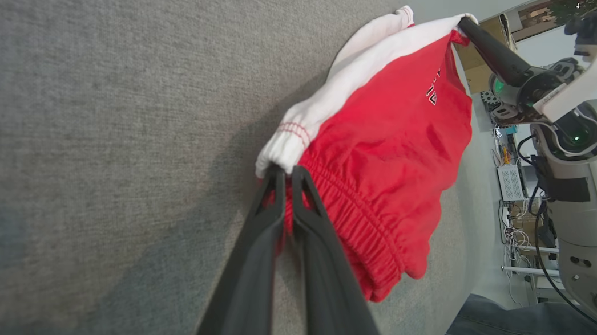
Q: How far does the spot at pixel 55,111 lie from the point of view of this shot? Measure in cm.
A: about 6.8 cm
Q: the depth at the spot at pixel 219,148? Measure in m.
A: about 0.105 m
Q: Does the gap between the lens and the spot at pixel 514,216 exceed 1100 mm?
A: yes
